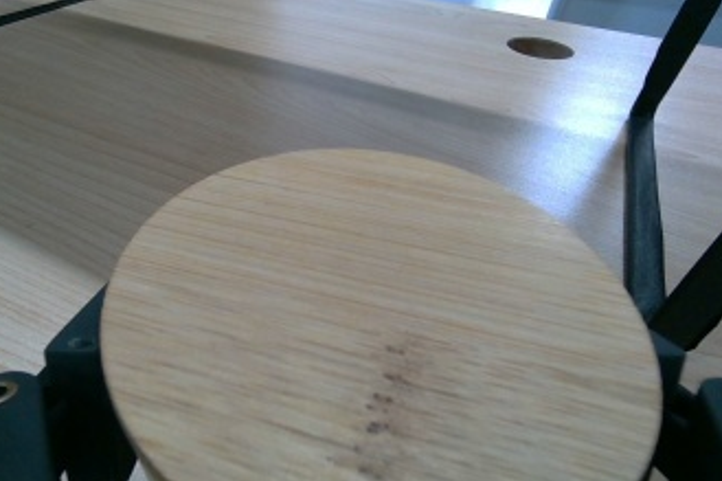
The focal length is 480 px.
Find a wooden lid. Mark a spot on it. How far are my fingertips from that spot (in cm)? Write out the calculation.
Where the fingertips would meet: pixel (330, 288), depth: about 11.2 cm
Wooden lid: pixel (378, 350), depth: about 6.3 cm
Ahead = object depth - fingertip depth = 6.3 - 11.2 = -4.9 cm
Right of the fingertips: about 0.3 cm
Down from the fingertips: about 0.5 cm
Total distance = sqrt(ahead^2 + right^2 + down^2) = sqrt((-4.9)^2 + 0.3^2 + 0.5^2) = 4.9 cm
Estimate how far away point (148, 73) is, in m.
0.32
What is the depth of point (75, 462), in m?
0.08
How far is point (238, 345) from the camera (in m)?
0.06
